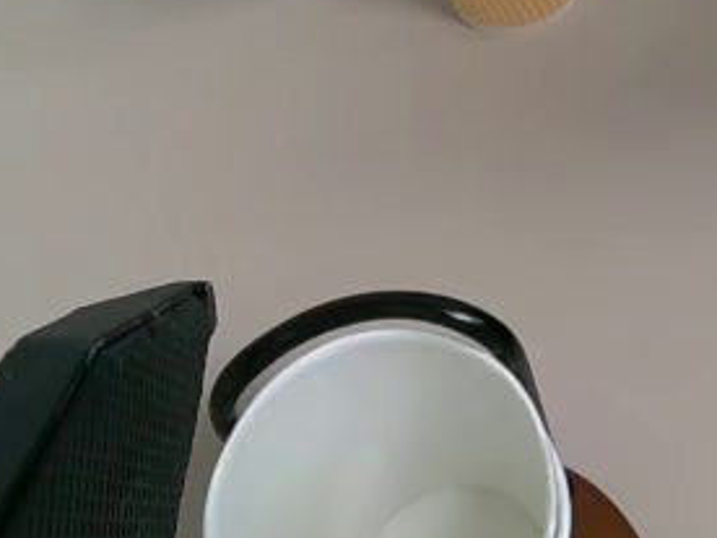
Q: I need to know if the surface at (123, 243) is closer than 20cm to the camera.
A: No
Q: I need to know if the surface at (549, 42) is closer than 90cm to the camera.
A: Yes
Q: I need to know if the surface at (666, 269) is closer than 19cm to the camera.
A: No
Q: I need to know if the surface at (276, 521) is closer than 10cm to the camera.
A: No
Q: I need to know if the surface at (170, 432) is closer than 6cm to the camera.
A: No
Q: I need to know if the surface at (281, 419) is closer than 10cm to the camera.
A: No
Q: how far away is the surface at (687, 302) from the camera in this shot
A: About 31.6cm
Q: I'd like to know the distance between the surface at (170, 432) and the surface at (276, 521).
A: About 14.5cm
